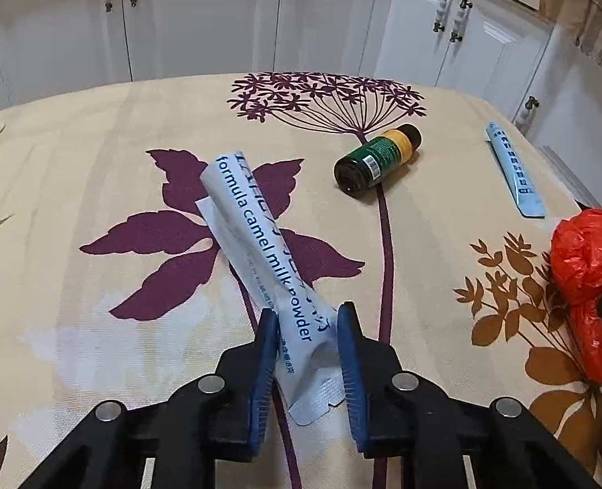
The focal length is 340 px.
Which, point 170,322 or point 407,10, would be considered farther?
point 407,10

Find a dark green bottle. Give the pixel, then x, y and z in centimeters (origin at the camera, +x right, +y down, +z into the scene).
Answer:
(378, 159), at (4.2, -4.6, 18.0)

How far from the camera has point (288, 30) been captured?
2.850 feet

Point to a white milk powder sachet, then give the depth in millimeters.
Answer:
(263, 267), 122 millimeters

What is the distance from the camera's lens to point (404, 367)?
132 mm

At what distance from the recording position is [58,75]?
72.1 cm

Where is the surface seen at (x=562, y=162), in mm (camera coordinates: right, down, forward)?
(479, -146, 481)

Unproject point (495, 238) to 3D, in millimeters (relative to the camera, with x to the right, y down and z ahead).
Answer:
(116, -3, 182)

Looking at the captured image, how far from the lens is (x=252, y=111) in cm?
23.3

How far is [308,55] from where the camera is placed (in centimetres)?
95.9

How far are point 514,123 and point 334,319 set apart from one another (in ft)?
2.114

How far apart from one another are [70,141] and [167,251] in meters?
0.139

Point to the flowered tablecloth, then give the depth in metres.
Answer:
[51,205], 0.164 metres

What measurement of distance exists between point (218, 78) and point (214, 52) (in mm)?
752

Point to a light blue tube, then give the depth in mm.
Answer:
(515, 169), 212 mm

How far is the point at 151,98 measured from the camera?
24.1 cm

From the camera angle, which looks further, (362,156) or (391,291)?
(362,156)

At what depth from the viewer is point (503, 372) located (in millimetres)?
131

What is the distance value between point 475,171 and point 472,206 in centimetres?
4.1

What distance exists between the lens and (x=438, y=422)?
6.4 cm

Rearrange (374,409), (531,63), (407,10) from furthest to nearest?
(407,10) > (531,63) > (374,409)
